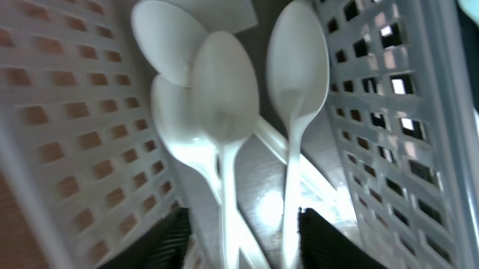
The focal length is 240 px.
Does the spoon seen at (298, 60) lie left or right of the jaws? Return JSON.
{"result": "right"}
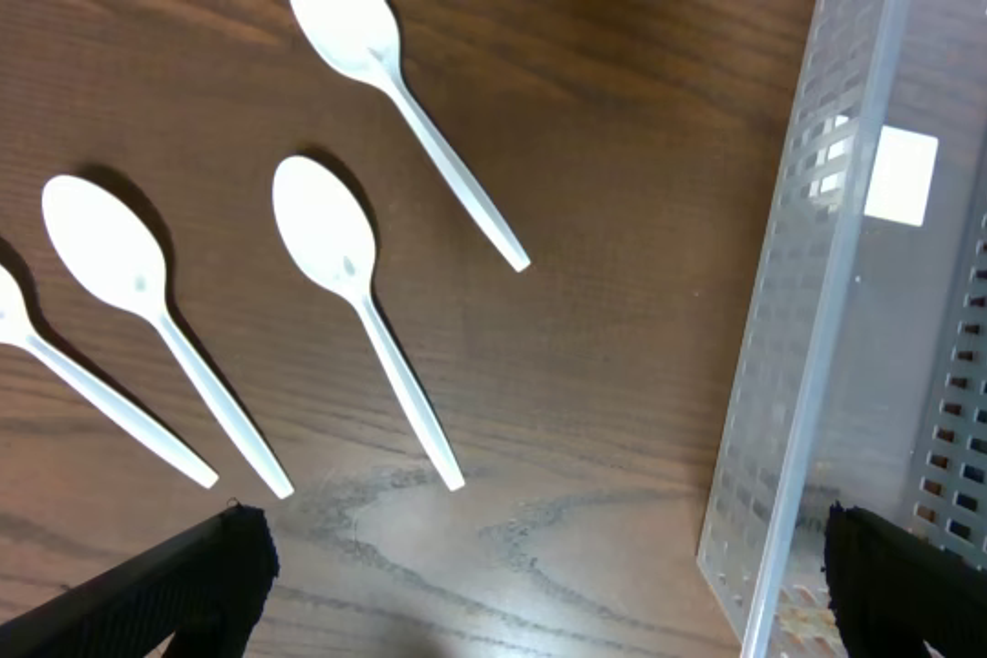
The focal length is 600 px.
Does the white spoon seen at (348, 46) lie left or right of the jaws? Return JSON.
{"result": "left"}
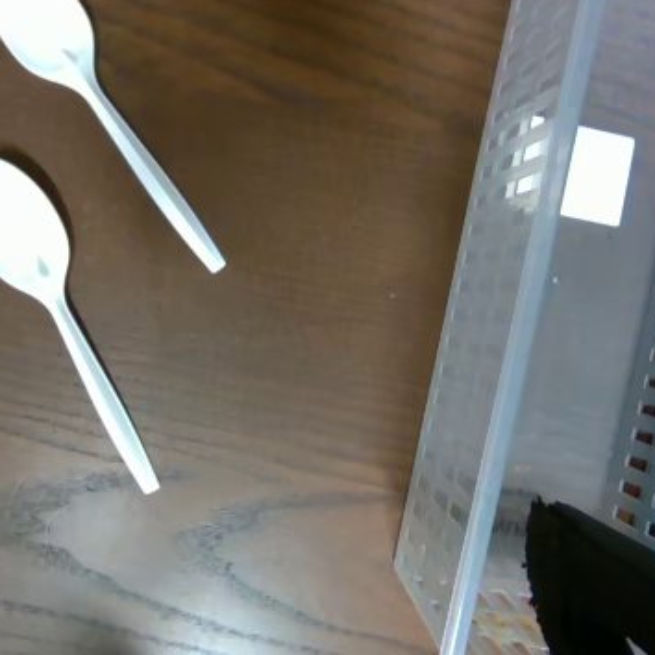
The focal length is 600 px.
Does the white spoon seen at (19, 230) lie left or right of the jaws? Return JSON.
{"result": "left"}
